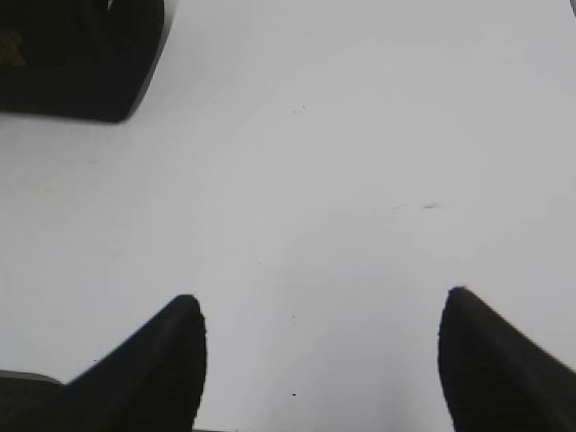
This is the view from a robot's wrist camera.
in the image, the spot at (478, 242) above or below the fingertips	Above
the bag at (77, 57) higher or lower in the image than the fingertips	Higher
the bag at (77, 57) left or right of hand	Left
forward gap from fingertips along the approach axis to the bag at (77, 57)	33.2 centimetres
